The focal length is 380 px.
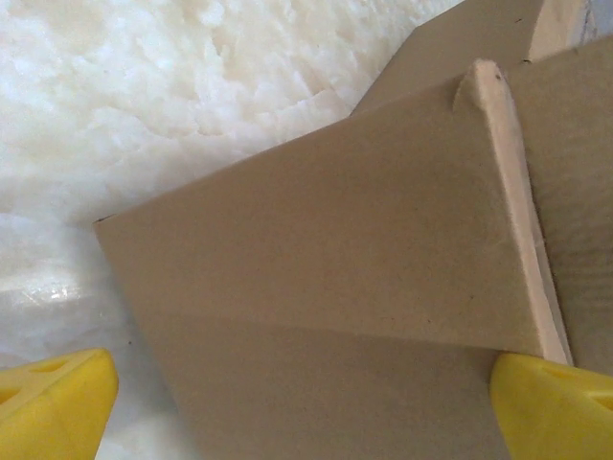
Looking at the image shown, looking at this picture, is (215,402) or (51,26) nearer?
(215,402)

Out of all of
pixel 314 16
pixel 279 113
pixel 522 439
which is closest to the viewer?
pixel 522 439

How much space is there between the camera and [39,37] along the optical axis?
0.666 ft

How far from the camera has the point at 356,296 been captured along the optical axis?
109 mm

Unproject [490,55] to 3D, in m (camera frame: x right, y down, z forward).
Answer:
(0.137, -0.127, 0.267)

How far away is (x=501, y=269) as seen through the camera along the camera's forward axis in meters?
0.087

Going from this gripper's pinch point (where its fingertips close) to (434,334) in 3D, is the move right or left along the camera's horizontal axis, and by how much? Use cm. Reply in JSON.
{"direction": "right", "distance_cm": 3.5}

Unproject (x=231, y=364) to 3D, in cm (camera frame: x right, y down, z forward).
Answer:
(-2.7, 5.2, 14.9)

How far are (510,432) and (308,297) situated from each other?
0.062 meters

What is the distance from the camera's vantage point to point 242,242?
0.126 metres

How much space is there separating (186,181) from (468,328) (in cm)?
20.7

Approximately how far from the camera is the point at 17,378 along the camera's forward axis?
0.074m

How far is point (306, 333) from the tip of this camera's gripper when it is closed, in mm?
30

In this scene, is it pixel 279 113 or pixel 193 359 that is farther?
pixel 279 113

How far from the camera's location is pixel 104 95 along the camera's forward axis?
0.223 m

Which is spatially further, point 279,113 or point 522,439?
point 279,113

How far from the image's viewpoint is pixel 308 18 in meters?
0.343

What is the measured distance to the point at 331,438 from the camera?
13.3 cm

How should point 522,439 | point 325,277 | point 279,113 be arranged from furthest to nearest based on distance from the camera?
point 279,113 > point 325,277 > point 522,439

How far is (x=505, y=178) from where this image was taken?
0.272 feet

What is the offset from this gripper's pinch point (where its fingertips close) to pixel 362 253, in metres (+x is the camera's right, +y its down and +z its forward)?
(0.016, -0.029, 0.011)

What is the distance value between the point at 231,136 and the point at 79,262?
133 millimetres

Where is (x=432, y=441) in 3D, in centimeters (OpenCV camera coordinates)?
(3.9, 6.1, 10.9)

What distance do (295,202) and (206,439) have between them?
13.5 centimetres

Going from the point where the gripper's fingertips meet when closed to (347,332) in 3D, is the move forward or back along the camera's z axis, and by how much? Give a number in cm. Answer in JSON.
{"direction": "forward", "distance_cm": 2.1}

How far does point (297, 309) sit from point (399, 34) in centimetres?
43.2

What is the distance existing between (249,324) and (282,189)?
53mm
